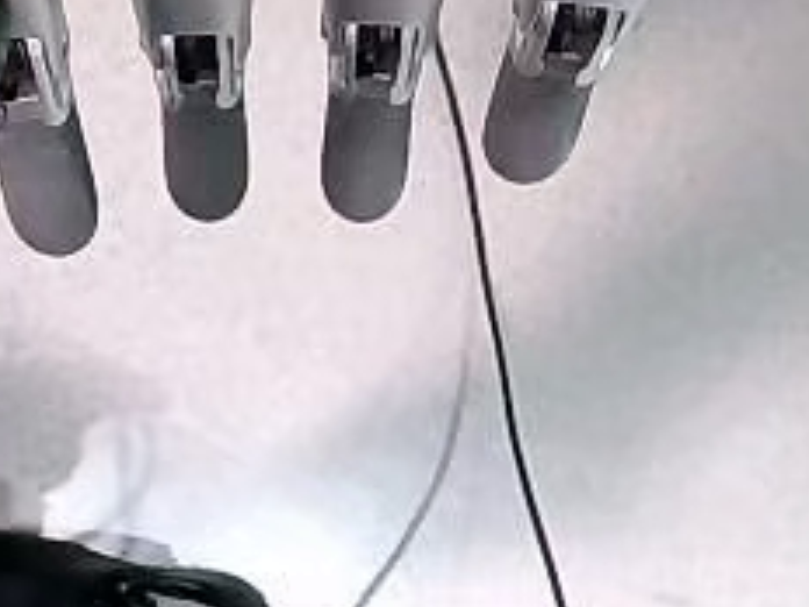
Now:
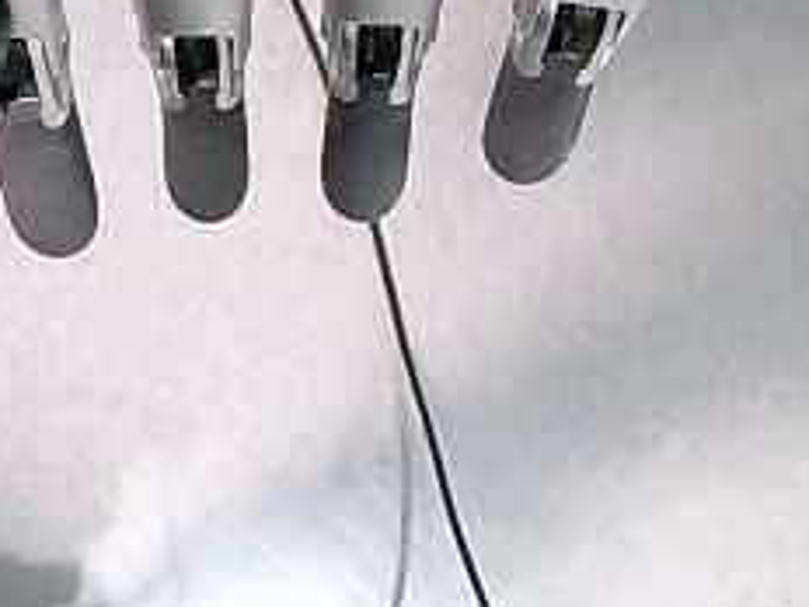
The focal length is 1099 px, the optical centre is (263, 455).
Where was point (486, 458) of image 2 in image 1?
[561, 385]
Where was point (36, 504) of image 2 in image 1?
[157, 412]
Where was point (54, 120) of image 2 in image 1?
on the gripper
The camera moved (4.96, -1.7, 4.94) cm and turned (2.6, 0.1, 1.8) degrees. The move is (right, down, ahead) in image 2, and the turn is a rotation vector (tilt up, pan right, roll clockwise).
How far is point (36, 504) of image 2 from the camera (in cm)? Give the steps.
Match in image 1: (157, 412)
Lens distortion: small
Without the rotation = (157, 412) rotated by (-2.6, -0.1, -1.8) degrees = (155, 465)
Shift in x = 155 - 36 = 119 px
Pixels from centre = 155 - 263 = -108 px
Depth = (focal length * move right - pixels from centre * move ahead) / shift = (1099 * 4.96 - (-108) * 4.94) / 119 = (5451.04 - (-533.52)) / 119 = 5984.56 / 119 = 50.3 cm
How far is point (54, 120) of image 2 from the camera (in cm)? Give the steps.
Match in image 1: it moves with the camera, so can't triangulate
Depth by eye: about 15.4 cm
